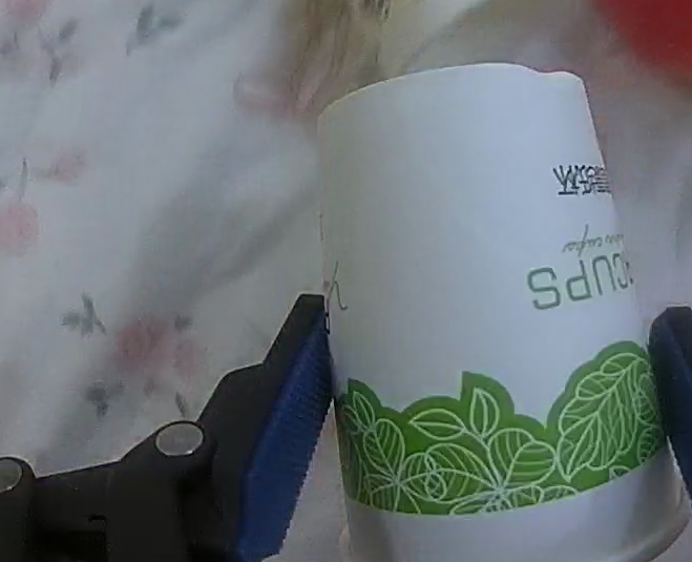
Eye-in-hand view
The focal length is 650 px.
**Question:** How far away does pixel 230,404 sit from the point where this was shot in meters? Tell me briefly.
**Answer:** It's 0.091 metres away.

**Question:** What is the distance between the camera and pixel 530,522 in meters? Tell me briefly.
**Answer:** Depth: 0.084 metres.

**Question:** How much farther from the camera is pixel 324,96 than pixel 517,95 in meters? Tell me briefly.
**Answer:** by 0.116 metres

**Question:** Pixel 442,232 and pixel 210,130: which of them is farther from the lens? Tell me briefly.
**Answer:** Looks like pixel 210,130.

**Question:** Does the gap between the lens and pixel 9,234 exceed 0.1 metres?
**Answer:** yes

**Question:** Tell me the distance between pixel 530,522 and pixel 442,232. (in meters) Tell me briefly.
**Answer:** Estimated: 0.044 metres.

